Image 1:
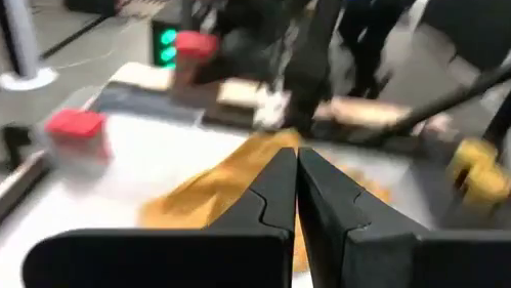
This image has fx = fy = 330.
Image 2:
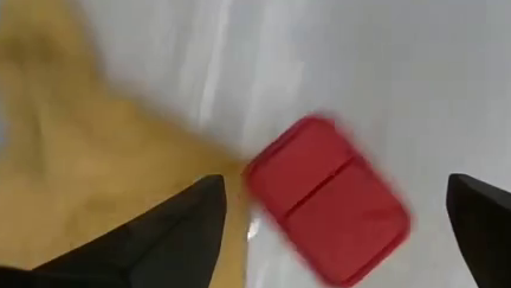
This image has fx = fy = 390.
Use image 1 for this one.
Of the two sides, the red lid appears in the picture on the left.
